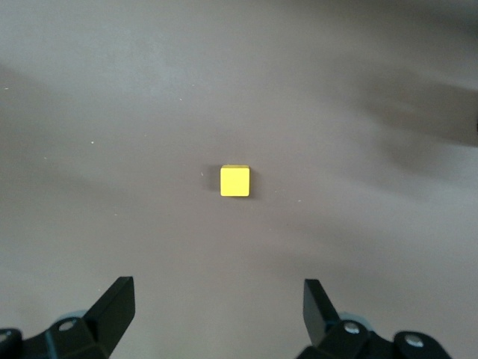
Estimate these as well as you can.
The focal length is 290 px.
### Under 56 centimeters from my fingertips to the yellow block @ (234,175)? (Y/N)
Y

